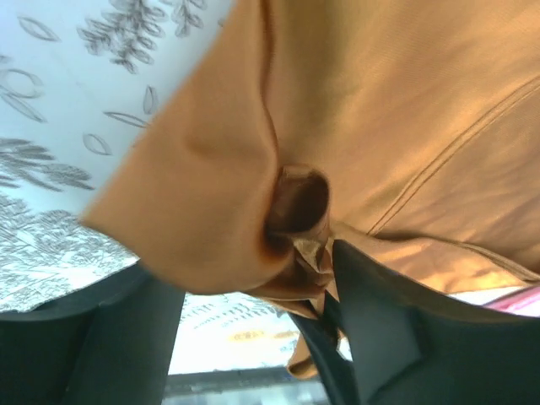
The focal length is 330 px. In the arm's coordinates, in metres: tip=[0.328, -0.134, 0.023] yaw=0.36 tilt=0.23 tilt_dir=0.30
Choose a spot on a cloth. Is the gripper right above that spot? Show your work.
Cloth: pixel (372, 124)
Going straight down, the gripper lands at: (260, 245)
Error right in the picture ≈ 0.038 m
Error up in the picture ≈ 0.059 m
Picture right, in the arm's axes = (cos(yaw), sin(yaw)) = (cos(0.36), sin(0.36)) = (0.936, 0.352)
Picture up, in the arm's axes = (-sin(yaw), cos(yaw)) = (-0.352, 0.936)
Move = error right × picture right + error up × picture up = 0.038 × (0.936, 0.352) + 0.059 × (-0.352, 0.936) = (0.015, 0.069) m
Goal = tip + move = (0.328, -0.134) + (0.015, 0.069) = (0.343, -0.065) m
Distance to move = √(0.015² + 0.069²) = 0.071 m
Lined up (within 0.02 m)? 0.071 ≥ 0.02, so no
